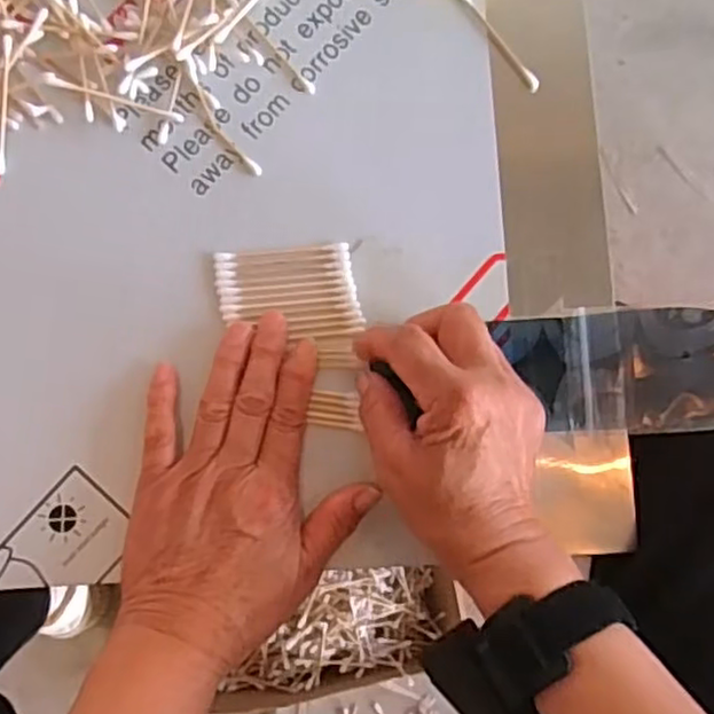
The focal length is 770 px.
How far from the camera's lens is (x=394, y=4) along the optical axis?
1.413 ft

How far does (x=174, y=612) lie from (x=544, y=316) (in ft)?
0.780

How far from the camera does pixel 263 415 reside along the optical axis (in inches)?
14.94

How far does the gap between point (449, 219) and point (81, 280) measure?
7.89 inches

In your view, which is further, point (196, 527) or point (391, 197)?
point (391, 197)

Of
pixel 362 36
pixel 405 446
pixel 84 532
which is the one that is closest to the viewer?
pixel 405 446

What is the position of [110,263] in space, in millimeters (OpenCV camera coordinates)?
(-132, -50, 408)

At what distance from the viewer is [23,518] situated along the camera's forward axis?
38.6 cm

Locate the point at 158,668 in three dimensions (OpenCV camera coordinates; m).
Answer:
(-0.086, 0.134, 0.329)

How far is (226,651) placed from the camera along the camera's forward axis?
345mm

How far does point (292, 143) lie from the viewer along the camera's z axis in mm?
418

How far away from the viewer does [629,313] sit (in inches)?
15.90

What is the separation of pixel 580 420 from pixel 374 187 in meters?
0.166

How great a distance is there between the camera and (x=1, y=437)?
39.1 cm

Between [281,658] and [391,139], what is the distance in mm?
549

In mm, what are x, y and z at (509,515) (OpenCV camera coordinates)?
(68, 71, 344)

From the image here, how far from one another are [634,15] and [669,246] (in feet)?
0.937

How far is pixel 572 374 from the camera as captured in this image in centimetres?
40.5

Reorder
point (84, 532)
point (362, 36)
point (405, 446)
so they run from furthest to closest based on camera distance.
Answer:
point (362, 36), point (84, 532), point (405, 446)

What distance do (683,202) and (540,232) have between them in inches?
22.32

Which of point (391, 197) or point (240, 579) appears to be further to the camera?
point (391, 197)

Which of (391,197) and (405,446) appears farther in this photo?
(391,197)

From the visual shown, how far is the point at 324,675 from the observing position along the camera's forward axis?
2.489 feet
